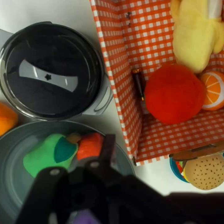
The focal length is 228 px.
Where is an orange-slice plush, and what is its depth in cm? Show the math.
Location: (217, 89)
Opposite edges: (215, 71), (217, 109)
Size in pixels = sqrt((217 - 215)**2 + (109 - 71)**2) = 38 px
Actual size ~ 5.4 cm
Distance = focal length * actual size / size in pixels = 228 * 5.4 / 38 = 32.4 cm
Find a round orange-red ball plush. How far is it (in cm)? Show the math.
Location: (175, 93)
Opposite edges: (153, 72), (193, 116)
Size in pixels = sqrt((193 - 153)**2 + (116 - 72)**2) = 59 px
Actual size ~ 8.1 cm
Distance = focal length * actual size / size in pixels = 228 * 8.1 / 59 = 31.3 cm
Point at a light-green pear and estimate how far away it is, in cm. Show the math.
Location: (44, 155)
Opposite edges: (30, 175), (69, 143)
Size in pixels = sqrt((69 - 30)**2 + (175 - 143)**2) = 50 px
Actual size ~ 7.3 cm
Distance = focal length * actual size / size in pixels = 228 * 7.3 / 50 = 33.3 cm
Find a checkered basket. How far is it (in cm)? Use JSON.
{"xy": [147, 40], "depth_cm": 33.8}
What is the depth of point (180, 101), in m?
0.289
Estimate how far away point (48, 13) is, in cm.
32.8
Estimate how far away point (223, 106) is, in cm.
34.8
